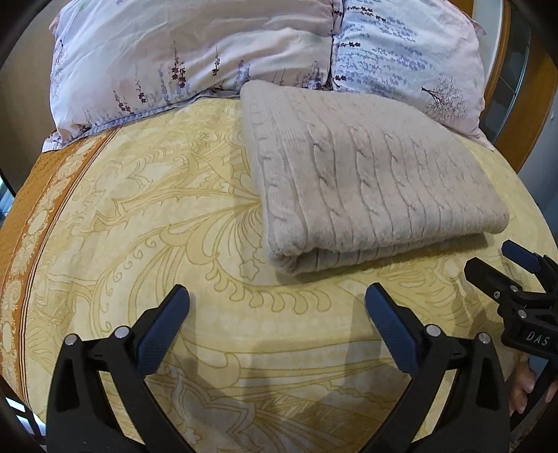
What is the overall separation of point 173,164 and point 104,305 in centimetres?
14.0

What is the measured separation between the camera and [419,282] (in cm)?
12.3

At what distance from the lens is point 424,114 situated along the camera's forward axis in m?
0.198

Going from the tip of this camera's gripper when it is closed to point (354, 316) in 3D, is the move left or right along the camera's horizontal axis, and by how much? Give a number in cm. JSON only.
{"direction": "right", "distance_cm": 4.4}

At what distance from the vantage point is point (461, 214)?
110 mm

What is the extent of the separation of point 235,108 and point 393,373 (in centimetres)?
31.7

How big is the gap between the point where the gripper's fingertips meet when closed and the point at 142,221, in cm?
11.2

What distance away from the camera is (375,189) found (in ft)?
0.376

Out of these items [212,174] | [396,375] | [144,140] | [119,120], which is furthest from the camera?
[119,120]

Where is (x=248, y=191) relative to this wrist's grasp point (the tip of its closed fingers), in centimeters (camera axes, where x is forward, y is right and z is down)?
(3.4, -2.2, -6.3)

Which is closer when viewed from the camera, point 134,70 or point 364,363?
point 364,363

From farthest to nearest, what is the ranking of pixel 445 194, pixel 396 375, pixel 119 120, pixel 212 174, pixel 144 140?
pixel 119 120, pixel 144 140, pixel 212 174, pixel 445 194, pixel 396 375

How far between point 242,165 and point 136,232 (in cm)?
10.6

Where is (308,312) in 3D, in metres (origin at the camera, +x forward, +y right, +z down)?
(0.110, 0.017, 0.047)

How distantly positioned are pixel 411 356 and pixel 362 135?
0.401ft

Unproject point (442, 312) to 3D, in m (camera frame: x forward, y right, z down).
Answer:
(0.107, 0.114, 0.059)

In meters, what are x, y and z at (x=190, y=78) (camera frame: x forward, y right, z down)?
(0.231, -0.124, -0.211)

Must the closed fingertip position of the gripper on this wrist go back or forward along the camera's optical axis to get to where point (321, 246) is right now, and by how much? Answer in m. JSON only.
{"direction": "back", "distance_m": 0.034}

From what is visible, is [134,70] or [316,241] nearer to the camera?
[316,241]

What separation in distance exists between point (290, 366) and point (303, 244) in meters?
0.063

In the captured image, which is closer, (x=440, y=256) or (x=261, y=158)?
(x=261, y=158)

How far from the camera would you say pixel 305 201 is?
0.097 meters

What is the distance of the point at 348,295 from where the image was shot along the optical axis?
0.117 meters

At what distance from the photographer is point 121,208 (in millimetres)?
148

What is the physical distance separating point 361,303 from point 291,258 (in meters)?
0.054

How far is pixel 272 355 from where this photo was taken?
0.312ft

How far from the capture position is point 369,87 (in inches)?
10.33
